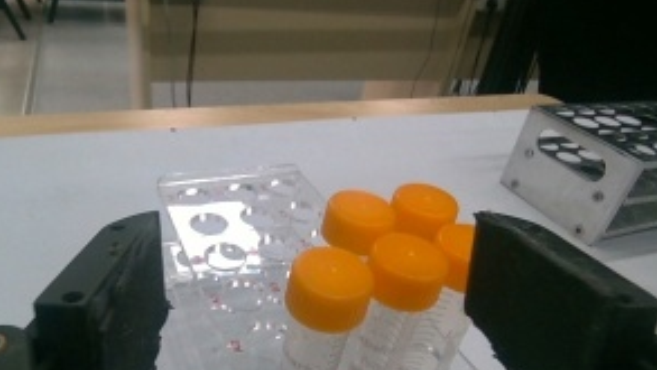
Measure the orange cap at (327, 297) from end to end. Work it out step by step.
True span ≈ 2.1 cm
Edges: (321, 331), (337, 249)
Span in pixels = √((337 - 321)² + (331 - 249)²) = 84 px
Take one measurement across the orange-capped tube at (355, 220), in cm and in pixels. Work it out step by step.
True span ≈ 1.9 cm
Edges: (325, 209), (386, 231)
Span in pixels = √((386 - 325)² + (231 - 209)²) = 65 px
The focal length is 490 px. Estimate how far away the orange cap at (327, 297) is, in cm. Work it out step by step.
Depth = focal length × true span / span in pixels = 490 × 2.1 / 84 = 12.2 cm
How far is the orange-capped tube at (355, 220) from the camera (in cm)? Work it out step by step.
Depth = focal length × true span / span in pixels = 490 × 1.9 / 65 = 14.3 cm
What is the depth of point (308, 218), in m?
0.236
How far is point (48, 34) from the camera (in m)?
3.172
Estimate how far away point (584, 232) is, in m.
0.370
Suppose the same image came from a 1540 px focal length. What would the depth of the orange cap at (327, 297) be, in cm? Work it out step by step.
Depth = focal length × true span / span in pixels = 1540 × 2.1 / 84 = 38.5 cm
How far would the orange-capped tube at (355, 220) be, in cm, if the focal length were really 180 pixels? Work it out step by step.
Depth = focal length × true span / span in pixels = 180 × 1.9 / 65 = 5.3 cm
